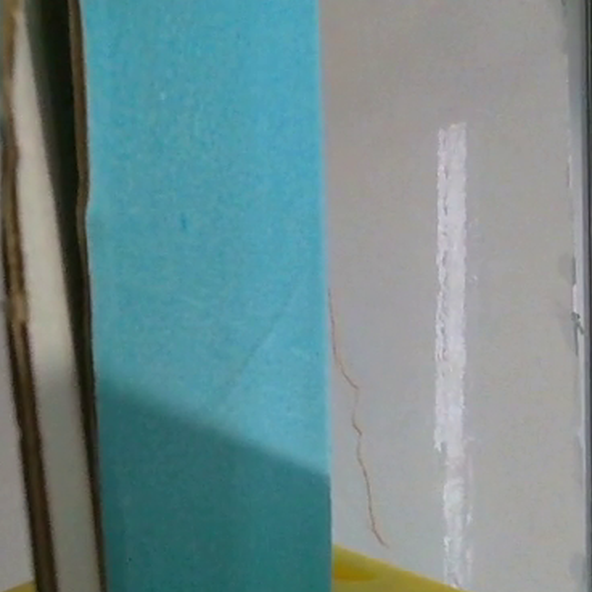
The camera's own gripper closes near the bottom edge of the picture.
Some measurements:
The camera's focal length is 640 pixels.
Prompt: Operator question: how far should I jog the arm left/right and up/down to center on the box at pixel (208, 357)? Round it. Write numbers in words.
Response: Left zero centimetres, up five centimetres

